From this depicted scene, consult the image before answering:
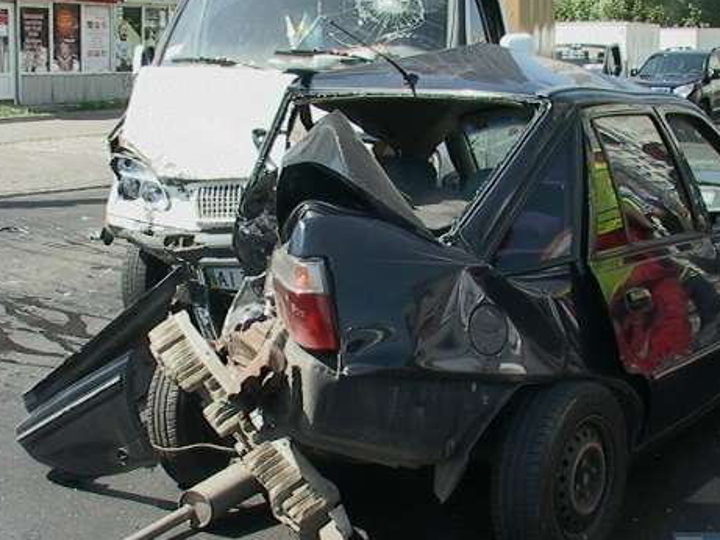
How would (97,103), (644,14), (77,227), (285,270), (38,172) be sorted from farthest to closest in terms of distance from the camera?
(644,14), (97,103), (38,172), (77,227), (285,270)

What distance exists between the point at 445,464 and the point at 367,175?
95cm

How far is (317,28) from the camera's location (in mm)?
7483

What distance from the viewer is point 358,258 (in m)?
3.46

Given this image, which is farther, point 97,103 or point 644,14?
point 644,14

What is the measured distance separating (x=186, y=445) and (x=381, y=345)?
1.32 metres

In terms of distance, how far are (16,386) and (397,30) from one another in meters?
3.29

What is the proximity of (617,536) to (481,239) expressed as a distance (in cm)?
124

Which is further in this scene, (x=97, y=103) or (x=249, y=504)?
(x=97, y=103)

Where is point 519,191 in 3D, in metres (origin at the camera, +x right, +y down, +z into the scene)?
(0.54, -0.27, 3.92)

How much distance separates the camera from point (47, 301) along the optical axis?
316 inches

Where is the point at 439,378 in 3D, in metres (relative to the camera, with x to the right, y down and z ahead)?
(0.24, 0.33, 3.52)

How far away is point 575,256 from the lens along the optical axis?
3980 mm

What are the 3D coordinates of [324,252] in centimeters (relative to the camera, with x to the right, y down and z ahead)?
(-11, -5, 345)

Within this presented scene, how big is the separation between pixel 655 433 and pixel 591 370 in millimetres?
595

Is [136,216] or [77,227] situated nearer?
[136,216]

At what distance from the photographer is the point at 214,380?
3876mm

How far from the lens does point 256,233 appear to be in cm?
456

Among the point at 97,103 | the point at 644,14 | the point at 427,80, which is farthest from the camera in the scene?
the point at 644,14

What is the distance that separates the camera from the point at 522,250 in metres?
3.88

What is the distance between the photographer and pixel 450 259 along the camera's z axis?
3586 millimetres

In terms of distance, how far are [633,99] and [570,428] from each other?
1553mm

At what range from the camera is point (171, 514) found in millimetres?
4284
